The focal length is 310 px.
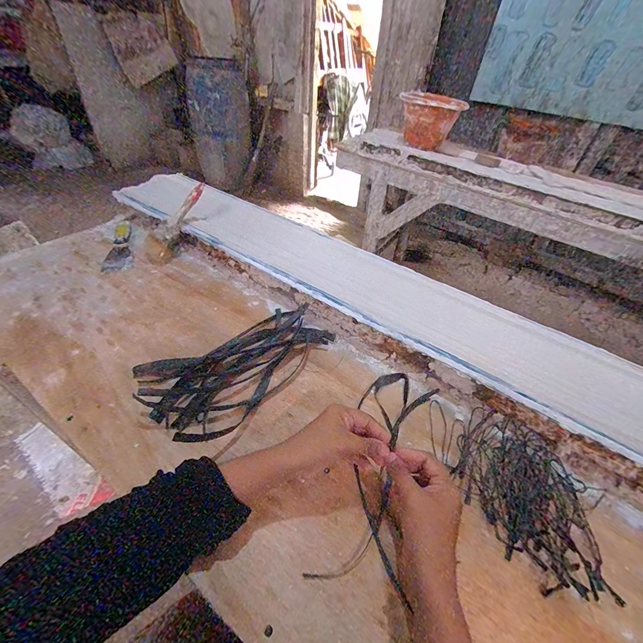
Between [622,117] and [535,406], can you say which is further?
[622,117]

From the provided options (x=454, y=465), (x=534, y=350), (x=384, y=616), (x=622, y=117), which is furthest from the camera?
(x=622, y=117)

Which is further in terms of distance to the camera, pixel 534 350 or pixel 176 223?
pixel 176 223

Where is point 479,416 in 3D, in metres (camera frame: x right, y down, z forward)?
(0.238, 0.143, 0.463)

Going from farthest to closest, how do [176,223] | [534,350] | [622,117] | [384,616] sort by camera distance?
1. [622,117]
2. [176,223]
3. [534,350]
4. [384,616]

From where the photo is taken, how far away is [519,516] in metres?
0.371

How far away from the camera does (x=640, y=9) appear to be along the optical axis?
4.261 feet

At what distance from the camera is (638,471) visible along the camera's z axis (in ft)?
1.291

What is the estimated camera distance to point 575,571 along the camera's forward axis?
33.6 centimetres

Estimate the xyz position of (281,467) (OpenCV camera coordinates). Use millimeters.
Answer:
(-44, 159, 335)

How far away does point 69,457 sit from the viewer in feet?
3.527

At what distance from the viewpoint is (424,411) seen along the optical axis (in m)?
0.466

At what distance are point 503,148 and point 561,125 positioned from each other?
0.661 meters

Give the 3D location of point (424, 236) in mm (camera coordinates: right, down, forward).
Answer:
(773, -638, 2293)

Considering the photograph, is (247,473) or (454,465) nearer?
(247,473)

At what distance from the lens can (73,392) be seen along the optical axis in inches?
17.44

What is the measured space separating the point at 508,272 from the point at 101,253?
2.260m

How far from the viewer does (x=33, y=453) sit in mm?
1086

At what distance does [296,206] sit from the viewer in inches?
106.26

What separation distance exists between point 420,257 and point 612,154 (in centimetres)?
113.5

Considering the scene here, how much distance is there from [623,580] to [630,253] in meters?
1.095

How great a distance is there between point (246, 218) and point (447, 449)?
0.622 m

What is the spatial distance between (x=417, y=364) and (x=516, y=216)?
0.950 meters
